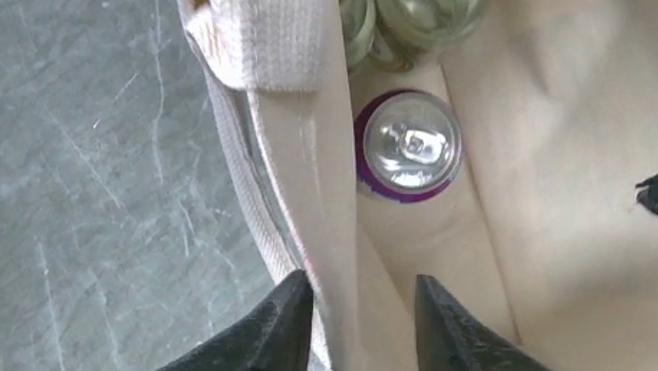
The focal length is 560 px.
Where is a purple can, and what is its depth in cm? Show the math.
Pixel: (407, 145)
Endpoints: (409, 91), (409, 202)
Span in the image = 202 − 91 = 111 px
Real span ≈ 6.1 cm
Distance = focal length × real span ÷ span in the image = 560 × 6.1 ÷ 111 = 30.8 cm
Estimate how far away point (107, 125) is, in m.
0.40
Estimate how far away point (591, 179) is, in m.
0.33
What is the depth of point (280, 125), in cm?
13.2
